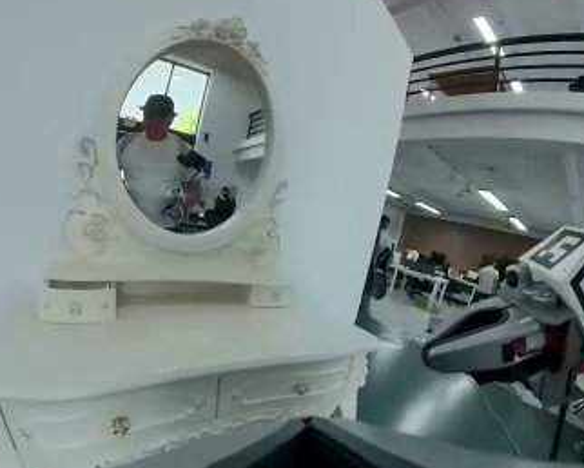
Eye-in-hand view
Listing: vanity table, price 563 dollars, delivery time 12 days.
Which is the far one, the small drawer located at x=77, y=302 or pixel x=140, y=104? pixel x=140, y=104
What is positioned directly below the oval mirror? A white dressing table with drawers
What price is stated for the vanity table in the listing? 563 dollars
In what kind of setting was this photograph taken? It was taken indoors, in an open, office-like space with desks and a railed upper level.
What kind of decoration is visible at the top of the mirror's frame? Carved, floral-style ornamentation
